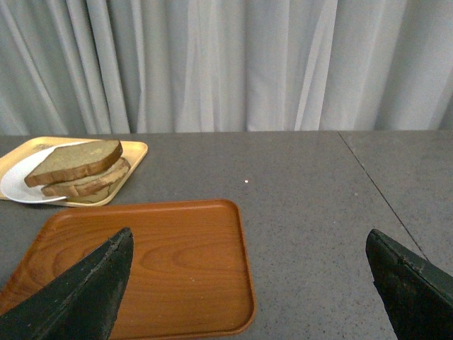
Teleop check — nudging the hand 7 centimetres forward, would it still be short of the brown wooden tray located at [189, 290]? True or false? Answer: true
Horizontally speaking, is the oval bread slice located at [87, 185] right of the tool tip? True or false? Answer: false
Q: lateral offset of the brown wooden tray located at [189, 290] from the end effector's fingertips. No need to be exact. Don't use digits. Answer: left by five centimetres
